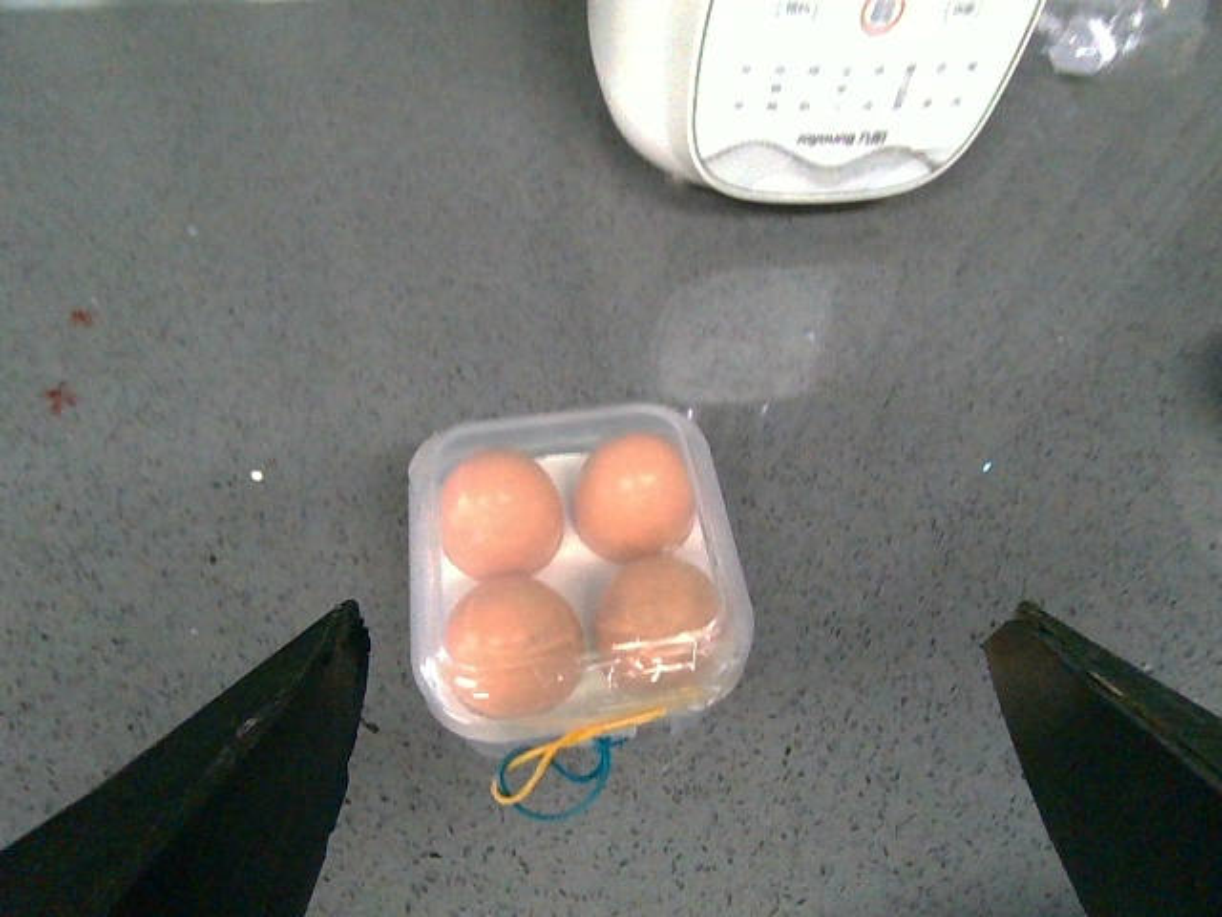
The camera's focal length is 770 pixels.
measured depth of the egg at 503,514: 235 millimetres
the egg at 503,514 - width: 38 millimetres
